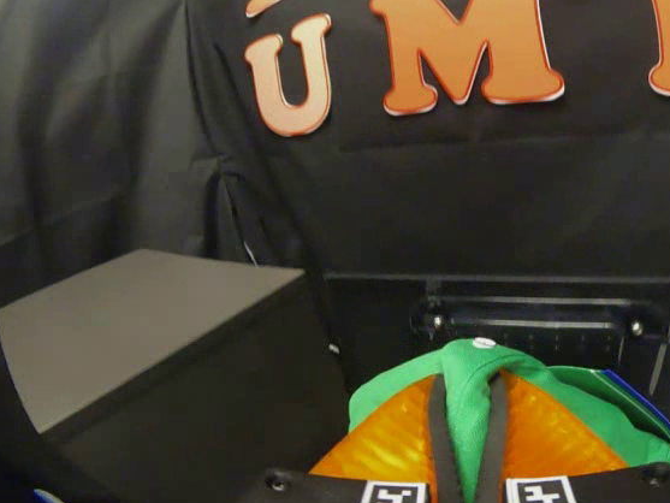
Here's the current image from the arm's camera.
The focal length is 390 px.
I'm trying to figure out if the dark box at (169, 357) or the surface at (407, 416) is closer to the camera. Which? The surface at (407, 416).
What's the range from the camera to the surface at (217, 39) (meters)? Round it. About 1.09m.
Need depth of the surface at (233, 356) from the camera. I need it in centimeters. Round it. About 34cm.
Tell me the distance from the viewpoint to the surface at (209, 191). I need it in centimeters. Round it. About 126cm.
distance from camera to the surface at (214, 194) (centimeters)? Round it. About 128cm.
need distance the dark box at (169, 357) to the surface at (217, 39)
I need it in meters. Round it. About 1.22m.
